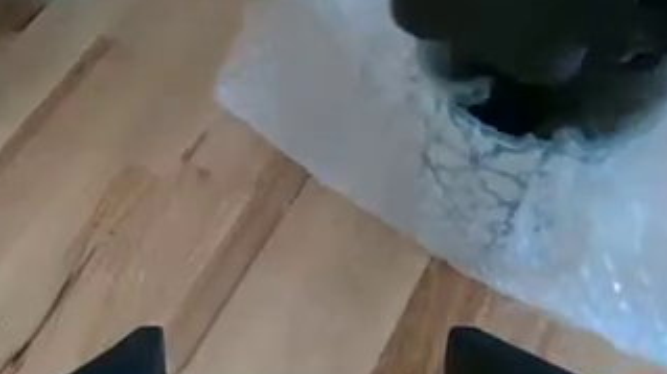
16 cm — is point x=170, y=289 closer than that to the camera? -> No.
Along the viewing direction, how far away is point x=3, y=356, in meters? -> The camera is 0.277 m from point x=3, y=356.
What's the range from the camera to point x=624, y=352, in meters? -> Around 0.291 m.
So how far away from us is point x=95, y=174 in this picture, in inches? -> It's roughly 13.0 in from the lens.
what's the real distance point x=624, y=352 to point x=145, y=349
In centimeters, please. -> Just about 25.2 cm.
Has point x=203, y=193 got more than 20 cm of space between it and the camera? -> Yes.
